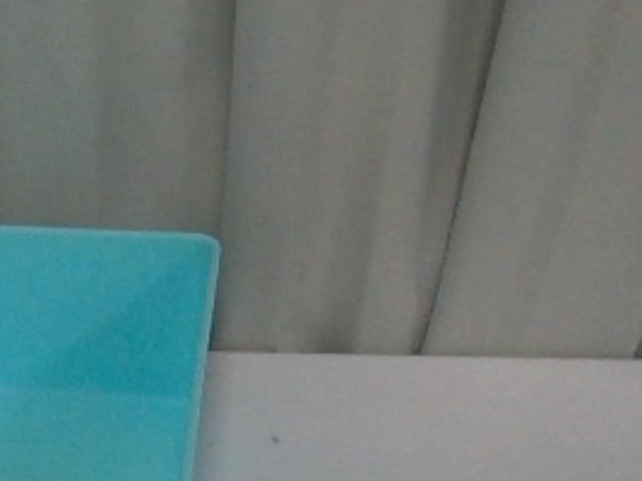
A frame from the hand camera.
1. What is the true 3D distance from the point at 234,152 to the point at 498,434? No need to be exact. Don't use digits.
twenty-one centimetres
2. Where in the image can you see a grey curtain?
369,34
